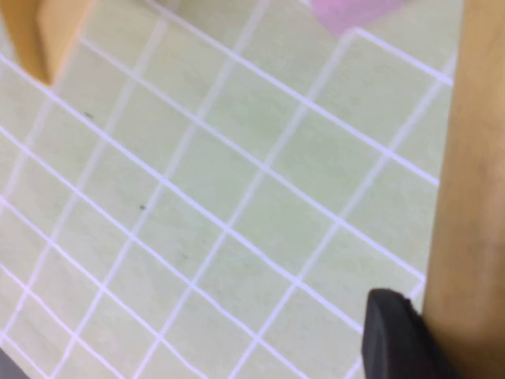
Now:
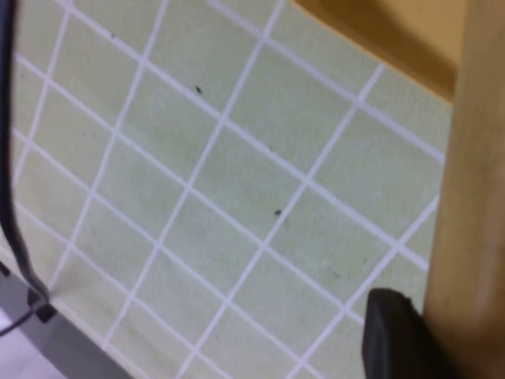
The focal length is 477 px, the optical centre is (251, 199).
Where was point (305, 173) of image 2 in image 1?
[160, 175]
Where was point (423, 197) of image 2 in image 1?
[238, 191]
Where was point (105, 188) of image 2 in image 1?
[12, 194]
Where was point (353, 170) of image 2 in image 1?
[192, 171]
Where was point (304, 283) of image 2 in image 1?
[160, 267]
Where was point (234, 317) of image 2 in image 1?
[108, 301]
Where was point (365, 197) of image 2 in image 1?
[201, 192]
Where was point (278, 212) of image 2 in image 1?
[141, 207]
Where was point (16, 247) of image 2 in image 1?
out of view
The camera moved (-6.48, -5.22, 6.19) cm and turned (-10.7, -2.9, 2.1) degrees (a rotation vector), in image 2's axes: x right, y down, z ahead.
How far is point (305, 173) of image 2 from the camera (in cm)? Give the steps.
Same point in image 1: (160, 175)
Lens distortion: small
With the camera's turn undone = (160, 175) rotated by (10.7, 2.9, -2.1) degrees = (180, 87)
Disparity in x = 180 − 305 = -125 px
Pixels from centre = 180 − 251 = -71 px
Depth = (focal length × move right − pixels from centre × move ahead) / disparity = (477 × (-6.48) − (-71) × 6.19) / (-125) = (-3090.96 − (-439.49)) / (-125) = -2651.47 / (-125) = 21.2 cm
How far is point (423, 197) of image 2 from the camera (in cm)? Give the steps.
Same point in image 1: (238, 191)
Lens distortion: small
With the camera's turn undone = (238, 191) rotated by (10.7, 2.9, -2.1) degrees = (260, 101)
Disparity in x = 260 − 423 = -163 px
Pixels from centre = 260 − 251 = 9 px
Depth = (focal length × move right − pixels from centre × move ahead) / disparity = (477 × (-6.48) − 9 × 6.19) / (-163) = (-3090.96 − 55.71) / (-163) = -3146.67 / (-163) = 19.3 cm
